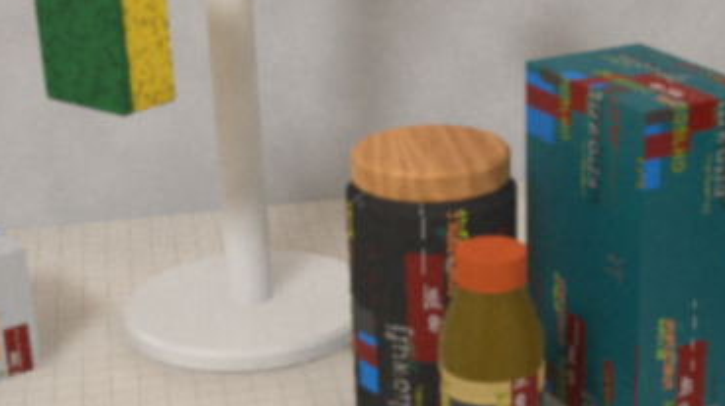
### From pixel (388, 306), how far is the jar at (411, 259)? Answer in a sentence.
That's roughly 2.8 centimetres.

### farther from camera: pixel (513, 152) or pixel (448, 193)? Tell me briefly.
Looks like pixel (513, 152).

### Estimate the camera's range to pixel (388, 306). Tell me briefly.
67.3 centimetres.

